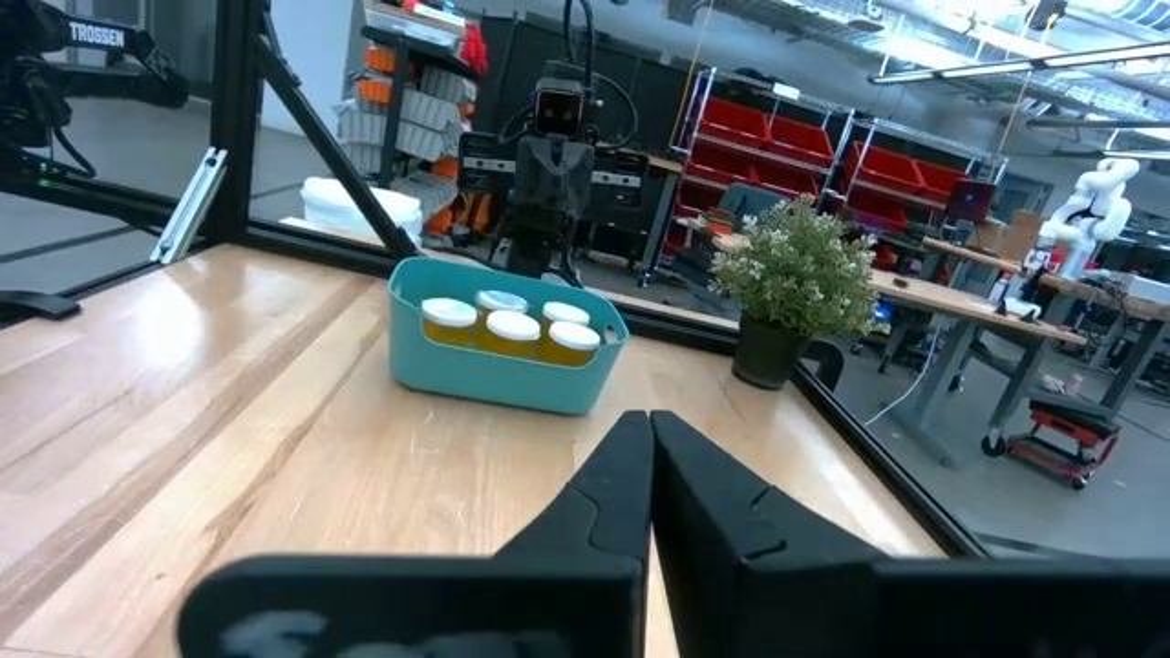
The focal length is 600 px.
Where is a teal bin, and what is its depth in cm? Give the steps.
Pixel: (432, 366)
Opposite edges: (390, 317), (615, 359)
Size in pixels = sqrt((615 - 390)^2 + (359 - 317)^2) = 229 px
True size: about 18.2 cm
Depth = focal length * true size / size in pixels = 600 * 18.2 / 229 = 47.7 cm
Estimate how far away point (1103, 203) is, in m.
2.714
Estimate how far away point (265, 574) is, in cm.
3.5
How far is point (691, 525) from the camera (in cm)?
7.4
